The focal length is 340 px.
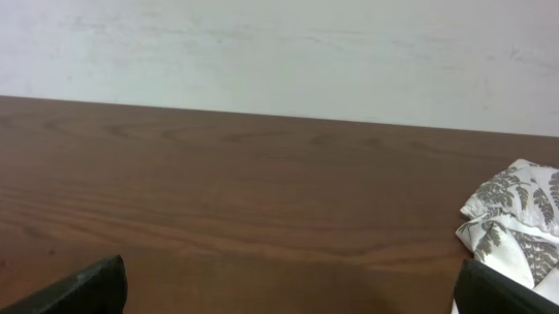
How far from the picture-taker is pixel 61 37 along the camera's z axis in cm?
57.5

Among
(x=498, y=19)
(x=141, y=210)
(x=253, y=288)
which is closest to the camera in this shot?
(x=253, y=288)

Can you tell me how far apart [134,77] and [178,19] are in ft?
0.444

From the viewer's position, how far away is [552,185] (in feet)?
1.252

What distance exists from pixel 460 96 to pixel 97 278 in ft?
1.987

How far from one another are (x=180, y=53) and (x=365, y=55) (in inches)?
11.96

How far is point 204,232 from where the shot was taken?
0.354 metres

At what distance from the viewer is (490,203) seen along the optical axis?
0.349 meters

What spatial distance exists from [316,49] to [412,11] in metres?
0.154

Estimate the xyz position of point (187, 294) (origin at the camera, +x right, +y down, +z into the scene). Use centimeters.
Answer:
(-7.8, 11.8, 28.7)

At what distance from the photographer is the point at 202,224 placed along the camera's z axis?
14.39 inches

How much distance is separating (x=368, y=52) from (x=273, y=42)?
153 millimetres

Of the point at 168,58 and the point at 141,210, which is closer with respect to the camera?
the point at 141,210

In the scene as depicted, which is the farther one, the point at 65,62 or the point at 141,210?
the point at 65,62

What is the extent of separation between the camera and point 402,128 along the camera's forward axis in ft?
1.962

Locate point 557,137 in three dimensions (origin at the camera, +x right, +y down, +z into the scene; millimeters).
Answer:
(494, -34, 574)

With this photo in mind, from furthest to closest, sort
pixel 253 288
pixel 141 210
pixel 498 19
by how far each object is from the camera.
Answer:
pixel 498 19 > pixel 141 210 > pixel 253 288

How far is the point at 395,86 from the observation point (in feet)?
1.833

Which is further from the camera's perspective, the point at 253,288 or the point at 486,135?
the point at 486,135

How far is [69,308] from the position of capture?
7.1cm

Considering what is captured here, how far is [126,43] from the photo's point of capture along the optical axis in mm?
565

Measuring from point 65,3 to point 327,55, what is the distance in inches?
16.78

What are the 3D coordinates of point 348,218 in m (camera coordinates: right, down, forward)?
(0.080, 0.070, 0.380)
